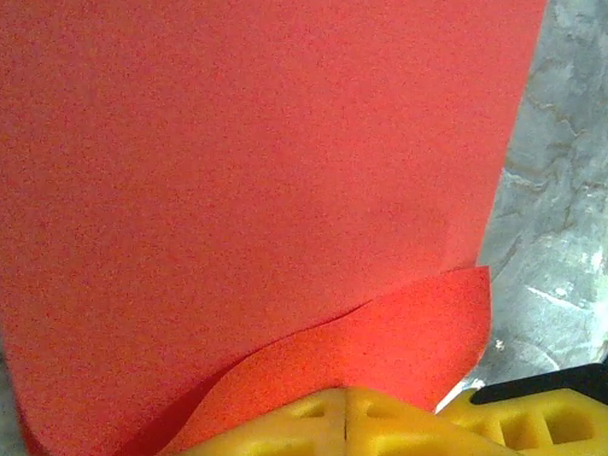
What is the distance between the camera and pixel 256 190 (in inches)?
2.43

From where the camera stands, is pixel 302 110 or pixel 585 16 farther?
pixel 585 16

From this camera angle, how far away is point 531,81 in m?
0.11

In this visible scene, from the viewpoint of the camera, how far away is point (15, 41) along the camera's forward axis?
0.04 metres

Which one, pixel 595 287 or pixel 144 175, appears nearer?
pixel 144 175

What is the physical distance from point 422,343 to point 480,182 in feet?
0.13

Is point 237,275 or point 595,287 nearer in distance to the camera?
point 237,275

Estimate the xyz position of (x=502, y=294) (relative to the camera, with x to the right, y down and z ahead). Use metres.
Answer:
(0.063, 0.021, 0.145)

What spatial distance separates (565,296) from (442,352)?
0.412ft

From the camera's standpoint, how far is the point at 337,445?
2.65 inches

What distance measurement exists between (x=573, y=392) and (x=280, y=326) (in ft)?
0.29

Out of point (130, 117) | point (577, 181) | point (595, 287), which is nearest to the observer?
point (130, 117)

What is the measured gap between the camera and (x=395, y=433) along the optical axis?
0.229 feet

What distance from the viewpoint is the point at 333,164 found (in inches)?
2.76

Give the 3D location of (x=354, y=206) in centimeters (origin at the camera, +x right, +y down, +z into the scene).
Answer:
(0.8, -0.3, 7.7)

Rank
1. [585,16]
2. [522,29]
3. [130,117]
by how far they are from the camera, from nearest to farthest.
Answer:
[130,117] → [522,29] → [585,16]

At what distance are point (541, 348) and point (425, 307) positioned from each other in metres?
0.14

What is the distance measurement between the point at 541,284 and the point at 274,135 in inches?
5.93

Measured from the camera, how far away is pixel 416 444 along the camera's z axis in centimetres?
6.9

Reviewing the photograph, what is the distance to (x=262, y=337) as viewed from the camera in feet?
0.23

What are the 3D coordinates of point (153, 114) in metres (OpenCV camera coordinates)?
(-0.015, -0.012, 0.049)

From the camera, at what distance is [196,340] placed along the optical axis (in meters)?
0.06

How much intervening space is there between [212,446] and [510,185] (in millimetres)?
96
